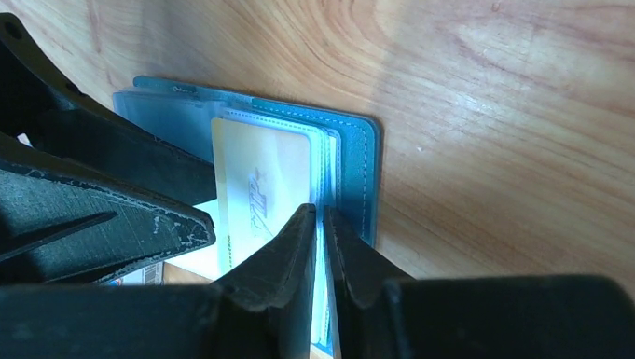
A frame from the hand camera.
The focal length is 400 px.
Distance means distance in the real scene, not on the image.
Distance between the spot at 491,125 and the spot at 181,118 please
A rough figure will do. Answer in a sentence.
The actual distance between the spot at 491,125 and the spot at 181,118 is close to 0.14 m.
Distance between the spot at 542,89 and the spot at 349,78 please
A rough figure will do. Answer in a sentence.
The actual distance between the spot at 542,89 and the spot at 349,78 is close to 0.06 m.
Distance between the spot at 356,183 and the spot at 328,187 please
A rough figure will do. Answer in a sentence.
The actual distance between the spot at 356,183 and the spot at 328,187 is close to 0.01 m.
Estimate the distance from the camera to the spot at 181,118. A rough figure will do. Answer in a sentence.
The scene depth at the spot at 181,118 is 0.19 m.
